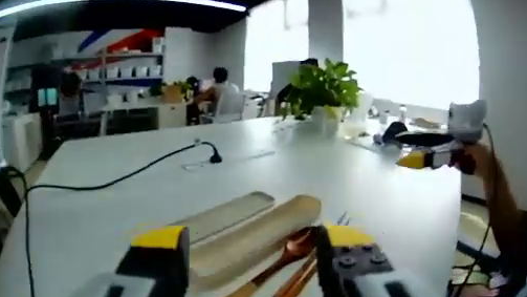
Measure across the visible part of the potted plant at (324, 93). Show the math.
Actual size ≈ 34.8 cm
Opposite edges: (292, 77), (352, 108)
Apparent size = sqrt((352 - 292)^2 + (108 - 77)^2) = 68 px
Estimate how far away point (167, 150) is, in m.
0.702
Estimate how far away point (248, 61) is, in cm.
422.8
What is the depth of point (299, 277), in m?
0.207
